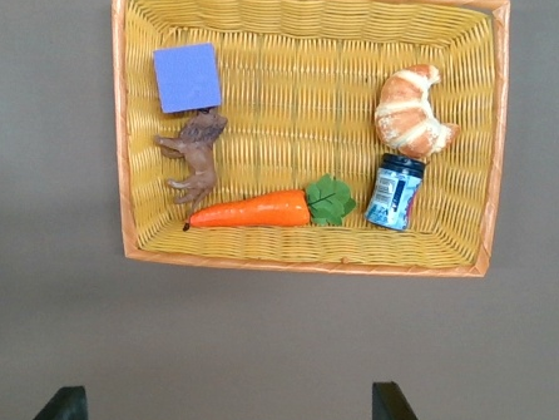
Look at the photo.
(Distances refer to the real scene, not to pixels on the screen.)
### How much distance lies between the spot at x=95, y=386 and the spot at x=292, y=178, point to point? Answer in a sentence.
From the spot at x=95, y=386 to the spot at x=292, y=178 it is 35.4 cm.

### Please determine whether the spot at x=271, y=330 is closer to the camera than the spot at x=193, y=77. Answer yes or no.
no

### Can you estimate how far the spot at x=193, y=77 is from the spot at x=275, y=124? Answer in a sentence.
The spot at x=275, y=124 and the spot at x=193, y=77 are 11.4 cm apart.

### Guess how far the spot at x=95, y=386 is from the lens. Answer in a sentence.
The camera depth at the spot at x=95, y=386 is 59.1 cm.

